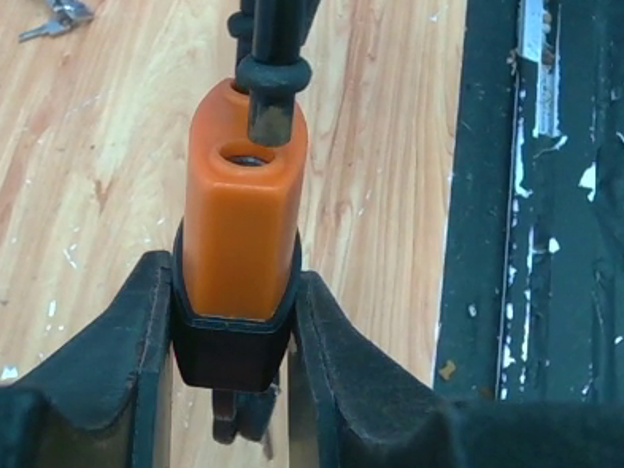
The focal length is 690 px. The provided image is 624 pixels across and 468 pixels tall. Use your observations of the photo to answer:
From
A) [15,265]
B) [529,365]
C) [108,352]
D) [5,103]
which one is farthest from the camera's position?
[5,103]

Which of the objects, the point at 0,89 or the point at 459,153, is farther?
the point at 0,89

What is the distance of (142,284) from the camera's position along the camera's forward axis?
0.387ft

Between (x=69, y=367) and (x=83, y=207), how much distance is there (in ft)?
1.11

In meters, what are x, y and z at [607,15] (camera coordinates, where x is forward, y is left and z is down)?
(0.415, -0.174, -0.130)

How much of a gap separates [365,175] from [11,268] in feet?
0.70

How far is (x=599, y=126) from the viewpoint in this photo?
0.39 meters

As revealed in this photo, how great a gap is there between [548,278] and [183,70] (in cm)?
25.1

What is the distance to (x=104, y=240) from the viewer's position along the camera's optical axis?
15.50 inches

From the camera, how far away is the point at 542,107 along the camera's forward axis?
398 mm

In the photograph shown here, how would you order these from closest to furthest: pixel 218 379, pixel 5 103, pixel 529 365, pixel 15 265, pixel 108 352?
1. pixel 108 352
2. pixel 218 379
3. pixel 529 365
4. pixel 15 265
5. pixel 5 103

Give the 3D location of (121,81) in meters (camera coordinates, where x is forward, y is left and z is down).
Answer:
(0.437, 0.126, -0.100)

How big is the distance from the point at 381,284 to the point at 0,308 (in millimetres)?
217

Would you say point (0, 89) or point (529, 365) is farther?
point (0, 89)

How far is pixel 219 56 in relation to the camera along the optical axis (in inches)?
17.16

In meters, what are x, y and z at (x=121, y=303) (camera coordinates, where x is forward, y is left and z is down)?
(0.110, 0.031, 0.011)

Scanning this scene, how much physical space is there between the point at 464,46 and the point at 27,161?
0.28 meters

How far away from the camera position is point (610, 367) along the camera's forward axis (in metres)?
0.34

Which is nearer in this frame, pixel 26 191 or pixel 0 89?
pixel 26 191

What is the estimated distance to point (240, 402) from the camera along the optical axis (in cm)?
13.0

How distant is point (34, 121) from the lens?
1.421 feet

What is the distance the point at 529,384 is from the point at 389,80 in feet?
0.62

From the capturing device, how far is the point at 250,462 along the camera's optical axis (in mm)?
339
